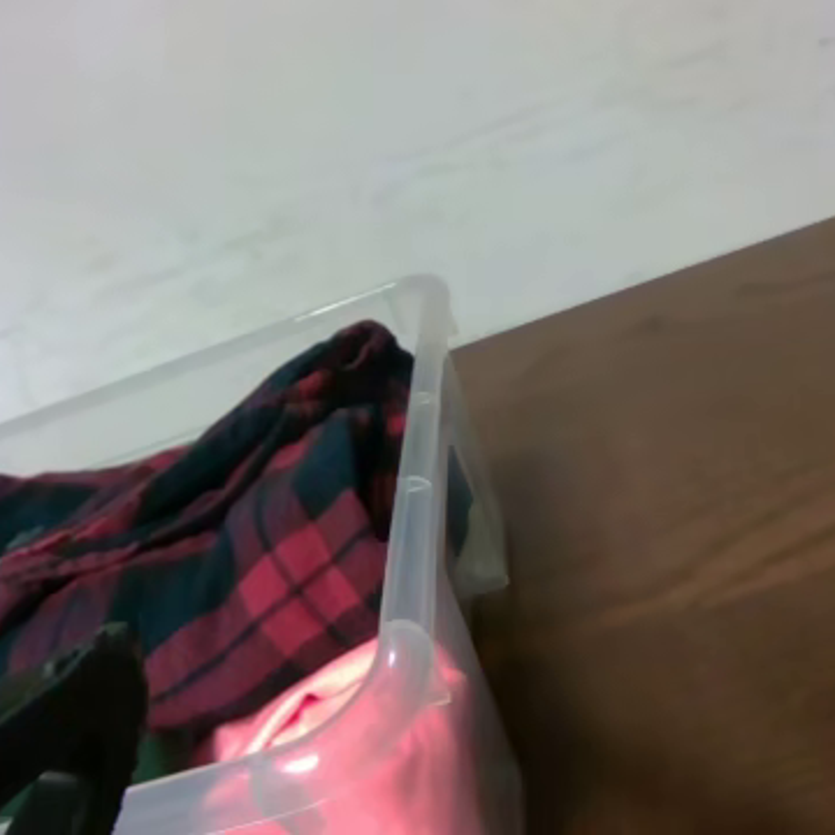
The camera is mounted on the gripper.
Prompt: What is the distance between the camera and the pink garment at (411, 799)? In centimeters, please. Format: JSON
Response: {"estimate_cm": 17.6}

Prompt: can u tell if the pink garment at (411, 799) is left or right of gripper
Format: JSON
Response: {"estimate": "left"}

